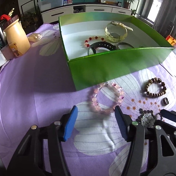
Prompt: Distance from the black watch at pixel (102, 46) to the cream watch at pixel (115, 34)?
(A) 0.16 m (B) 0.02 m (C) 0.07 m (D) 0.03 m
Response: C

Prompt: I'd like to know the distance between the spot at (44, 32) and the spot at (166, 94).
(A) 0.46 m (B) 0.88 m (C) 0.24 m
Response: A

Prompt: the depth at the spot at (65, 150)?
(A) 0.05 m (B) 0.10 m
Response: B

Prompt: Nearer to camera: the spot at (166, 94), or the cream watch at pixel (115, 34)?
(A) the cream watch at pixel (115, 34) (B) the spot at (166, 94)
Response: B

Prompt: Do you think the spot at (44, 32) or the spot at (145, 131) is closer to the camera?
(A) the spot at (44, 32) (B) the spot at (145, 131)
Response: B

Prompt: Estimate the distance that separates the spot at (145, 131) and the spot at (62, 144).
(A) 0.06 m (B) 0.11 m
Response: B

